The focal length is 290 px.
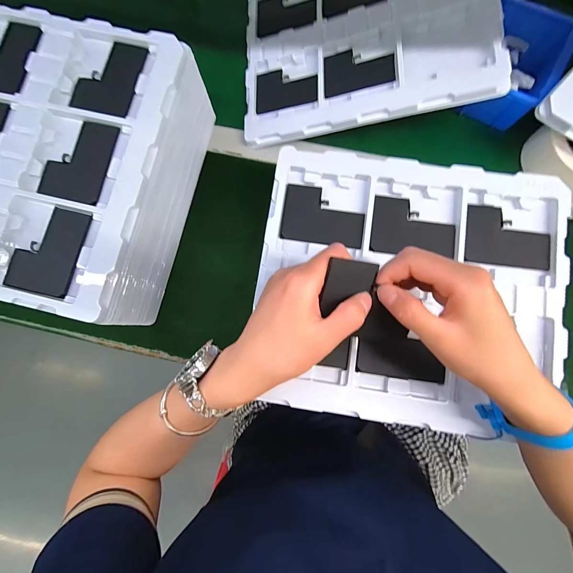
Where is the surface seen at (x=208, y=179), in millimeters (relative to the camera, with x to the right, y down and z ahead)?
(-113, -154, 424)

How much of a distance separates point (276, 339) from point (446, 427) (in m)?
0.21

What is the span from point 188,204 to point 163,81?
142 mm

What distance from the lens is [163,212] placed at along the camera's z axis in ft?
1.17

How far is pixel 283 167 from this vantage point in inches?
13.14

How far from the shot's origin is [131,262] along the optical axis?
31.4cm

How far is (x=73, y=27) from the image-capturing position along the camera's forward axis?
329mm

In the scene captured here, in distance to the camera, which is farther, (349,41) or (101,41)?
(349,41)

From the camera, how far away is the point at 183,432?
270 mm

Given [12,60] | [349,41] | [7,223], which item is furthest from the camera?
[349,41]

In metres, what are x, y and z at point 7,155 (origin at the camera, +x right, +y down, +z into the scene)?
(-0.295, -0.138, 0.311)

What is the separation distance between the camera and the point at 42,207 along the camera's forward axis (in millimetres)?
307

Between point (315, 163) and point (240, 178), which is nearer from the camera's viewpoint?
point (315, 163)

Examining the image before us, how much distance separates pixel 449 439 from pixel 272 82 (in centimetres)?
64.3

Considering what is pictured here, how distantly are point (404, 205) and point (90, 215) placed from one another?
1.104ft

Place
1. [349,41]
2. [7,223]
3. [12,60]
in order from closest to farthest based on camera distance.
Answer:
[7,223]
[12,60]
[349,41]

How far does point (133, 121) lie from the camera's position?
313mm

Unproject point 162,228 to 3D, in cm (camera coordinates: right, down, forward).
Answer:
(-15.3, -7.1, 36.4)

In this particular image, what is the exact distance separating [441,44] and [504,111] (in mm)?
124

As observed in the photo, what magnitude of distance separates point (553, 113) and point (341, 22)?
28.9 centimetres

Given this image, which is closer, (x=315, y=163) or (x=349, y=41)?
(x=315, y=163)

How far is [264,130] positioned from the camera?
409 mm

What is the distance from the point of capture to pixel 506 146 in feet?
1.42
